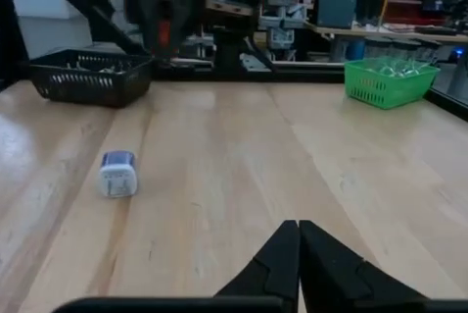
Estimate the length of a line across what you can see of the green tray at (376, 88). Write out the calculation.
Real span: about 15.5 cm
Edges: (344, 76), (426, 90)
Span in the image = sqrt((426 - 344)^2 + (90 - 76)^2) = 83 px
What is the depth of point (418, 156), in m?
0.40
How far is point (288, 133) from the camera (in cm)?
42.5
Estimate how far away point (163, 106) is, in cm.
47.9
